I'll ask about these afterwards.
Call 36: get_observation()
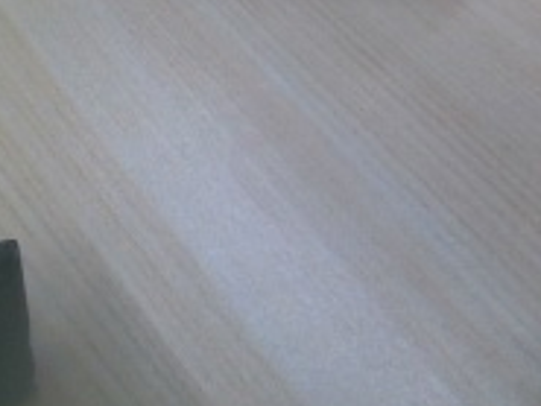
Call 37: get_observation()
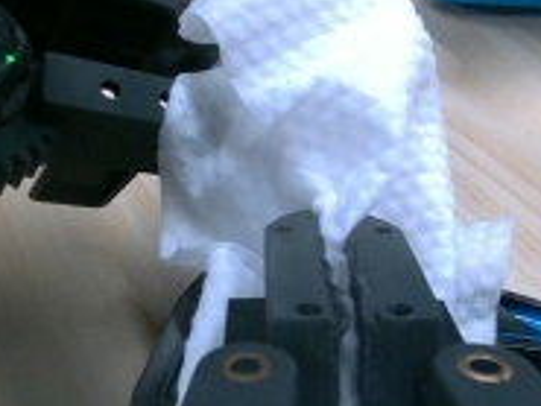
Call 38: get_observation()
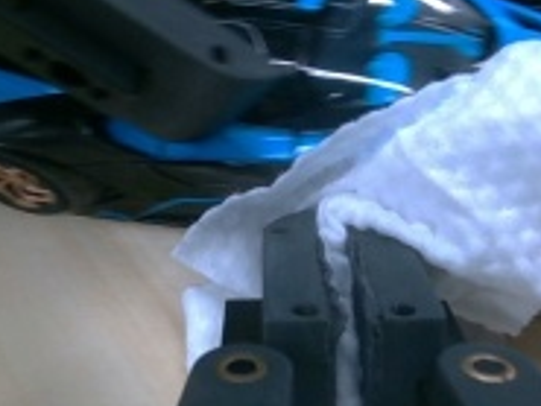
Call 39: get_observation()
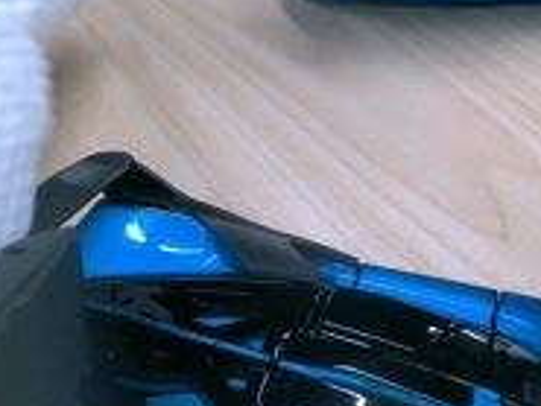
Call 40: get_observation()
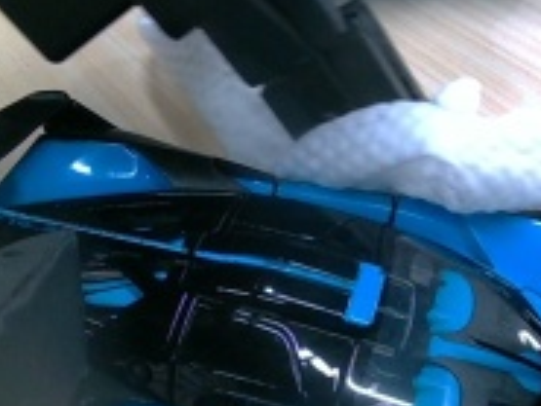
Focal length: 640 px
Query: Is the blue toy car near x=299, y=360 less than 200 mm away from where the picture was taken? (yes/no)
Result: Yes.
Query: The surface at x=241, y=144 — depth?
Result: 129 mm.
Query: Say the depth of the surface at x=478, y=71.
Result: 186 mm.
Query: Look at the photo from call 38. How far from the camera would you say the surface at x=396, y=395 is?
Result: 71 mm.
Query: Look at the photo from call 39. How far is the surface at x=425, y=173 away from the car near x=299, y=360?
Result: 91 mm.
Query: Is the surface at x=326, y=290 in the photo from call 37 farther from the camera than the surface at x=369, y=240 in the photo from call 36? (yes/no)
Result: No.
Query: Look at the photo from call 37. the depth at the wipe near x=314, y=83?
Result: 92 mm.
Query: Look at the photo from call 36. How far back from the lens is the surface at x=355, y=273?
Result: 105 mm.
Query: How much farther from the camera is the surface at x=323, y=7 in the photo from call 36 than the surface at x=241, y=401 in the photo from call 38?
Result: 74 mm.
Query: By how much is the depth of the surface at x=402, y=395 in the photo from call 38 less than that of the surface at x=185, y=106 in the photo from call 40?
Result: 116 mm.
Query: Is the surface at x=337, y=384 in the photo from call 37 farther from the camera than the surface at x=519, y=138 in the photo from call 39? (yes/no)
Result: No.
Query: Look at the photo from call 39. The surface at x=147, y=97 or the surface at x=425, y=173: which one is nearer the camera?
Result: The surface at x=425, y=173.
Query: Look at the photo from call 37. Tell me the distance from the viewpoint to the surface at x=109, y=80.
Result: 109 mm.
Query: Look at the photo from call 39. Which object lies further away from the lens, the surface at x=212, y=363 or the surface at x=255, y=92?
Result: The surface at x=255, y=92.
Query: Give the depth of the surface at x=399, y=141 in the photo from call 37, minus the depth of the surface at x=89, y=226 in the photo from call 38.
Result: -47 mm.
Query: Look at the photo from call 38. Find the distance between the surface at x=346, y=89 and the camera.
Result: 109 mm.
